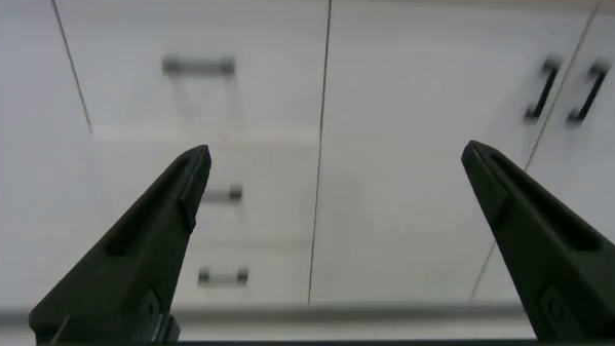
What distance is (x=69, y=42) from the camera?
483 mm

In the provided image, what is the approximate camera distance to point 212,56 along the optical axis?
50.1 centimetres

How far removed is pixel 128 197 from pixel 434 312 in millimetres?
780

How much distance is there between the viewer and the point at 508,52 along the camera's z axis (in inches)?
20.44

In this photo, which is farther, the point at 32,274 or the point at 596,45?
the point at 32,274

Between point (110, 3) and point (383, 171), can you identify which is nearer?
point (110, 3)

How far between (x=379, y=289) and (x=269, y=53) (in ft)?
1.813

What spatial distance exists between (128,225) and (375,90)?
0.491 meters

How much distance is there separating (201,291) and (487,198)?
71.3cm

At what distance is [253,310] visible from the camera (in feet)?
2.794

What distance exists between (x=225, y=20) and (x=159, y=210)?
1.466 ft

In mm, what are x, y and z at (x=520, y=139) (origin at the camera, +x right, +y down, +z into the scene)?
(379, -61, 594)

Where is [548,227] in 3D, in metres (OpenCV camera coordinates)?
(0.064, 0.015, 0.089)

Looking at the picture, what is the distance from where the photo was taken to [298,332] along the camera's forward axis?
0.820m

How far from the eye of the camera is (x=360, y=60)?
1.675ft

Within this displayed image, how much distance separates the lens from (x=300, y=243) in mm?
676

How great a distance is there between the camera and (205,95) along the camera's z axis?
1.728 feet

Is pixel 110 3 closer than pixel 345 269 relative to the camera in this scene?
Yes

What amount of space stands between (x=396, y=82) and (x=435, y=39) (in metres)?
0.082

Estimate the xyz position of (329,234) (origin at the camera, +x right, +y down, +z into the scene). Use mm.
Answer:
(41, 122, 671)

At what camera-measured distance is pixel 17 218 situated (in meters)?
0.601
